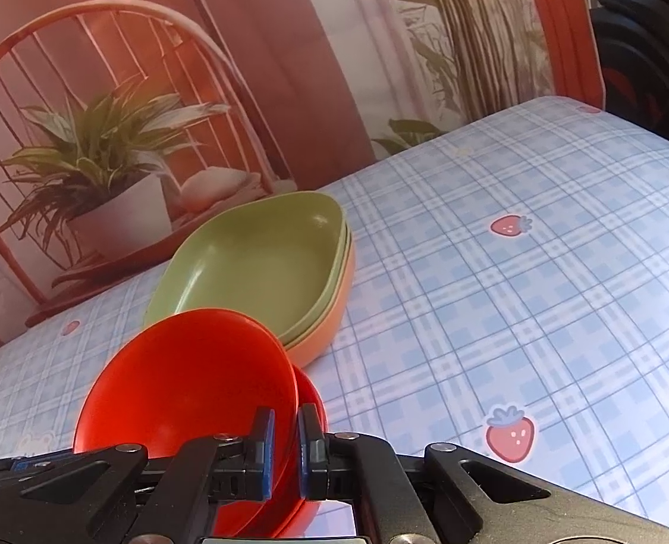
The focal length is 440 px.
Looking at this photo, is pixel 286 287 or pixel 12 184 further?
pixel 12 184

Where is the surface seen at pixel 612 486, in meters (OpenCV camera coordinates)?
(0.132, 0.093, 0.157)

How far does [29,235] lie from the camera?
1.683 feet

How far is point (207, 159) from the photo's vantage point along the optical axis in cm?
53.4

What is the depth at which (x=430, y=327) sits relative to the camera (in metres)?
0.268

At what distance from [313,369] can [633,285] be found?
0.697 ft

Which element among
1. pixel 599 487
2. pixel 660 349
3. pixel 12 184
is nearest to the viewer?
pixel 599 487

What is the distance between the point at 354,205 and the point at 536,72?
36.4 cm

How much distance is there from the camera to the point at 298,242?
33.8 centimetres

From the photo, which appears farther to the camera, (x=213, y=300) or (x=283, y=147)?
(x=283, y=147)

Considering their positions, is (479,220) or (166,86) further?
(166,86)

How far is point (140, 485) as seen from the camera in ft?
0.258

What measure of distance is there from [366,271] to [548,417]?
17.3cm

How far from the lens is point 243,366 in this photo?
0.176m

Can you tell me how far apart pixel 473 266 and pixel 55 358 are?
1.380 feet

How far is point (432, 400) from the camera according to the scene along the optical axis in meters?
0.230

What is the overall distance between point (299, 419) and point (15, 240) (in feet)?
1.938

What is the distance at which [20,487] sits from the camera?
5.9 cm

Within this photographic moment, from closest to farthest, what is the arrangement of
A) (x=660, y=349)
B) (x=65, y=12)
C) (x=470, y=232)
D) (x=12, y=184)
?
(x=660, y=349)
(x=470, y=232)
(x=65, y=12)
(x=12, y=184)

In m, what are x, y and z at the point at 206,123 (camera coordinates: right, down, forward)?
(-0.151, -0.183, 0.505)

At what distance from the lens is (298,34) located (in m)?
0.469

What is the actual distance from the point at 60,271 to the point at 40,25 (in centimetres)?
35.2

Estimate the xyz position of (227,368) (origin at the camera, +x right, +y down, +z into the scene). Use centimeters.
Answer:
(-4.5, 4.1, 18.1)
